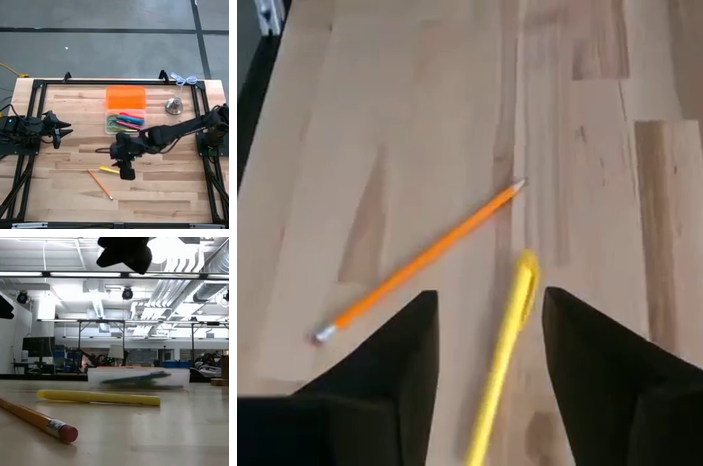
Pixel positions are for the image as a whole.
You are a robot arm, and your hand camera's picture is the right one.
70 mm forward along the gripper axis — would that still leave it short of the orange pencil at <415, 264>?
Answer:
yes
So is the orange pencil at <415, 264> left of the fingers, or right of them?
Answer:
left
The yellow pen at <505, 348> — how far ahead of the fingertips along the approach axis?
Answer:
12.5 cm
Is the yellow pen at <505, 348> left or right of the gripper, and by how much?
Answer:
right 2.5 cm
